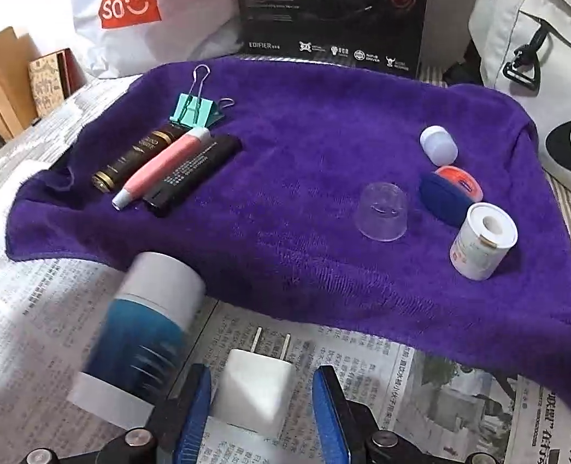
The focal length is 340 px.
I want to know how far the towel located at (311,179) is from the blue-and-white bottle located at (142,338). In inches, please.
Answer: around 5.5 inches
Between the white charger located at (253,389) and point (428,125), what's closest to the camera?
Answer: the white charger located at (253,389)
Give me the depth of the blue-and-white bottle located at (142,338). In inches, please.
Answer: around 4.5 inches
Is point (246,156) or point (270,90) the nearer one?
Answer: point (246,156)
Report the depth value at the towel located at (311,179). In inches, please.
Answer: around 8.3 inches
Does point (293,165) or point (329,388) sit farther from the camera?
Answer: point (293,165)
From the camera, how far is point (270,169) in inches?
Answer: around 8.7 inches
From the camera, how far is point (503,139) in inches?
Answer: around 8.7 inches
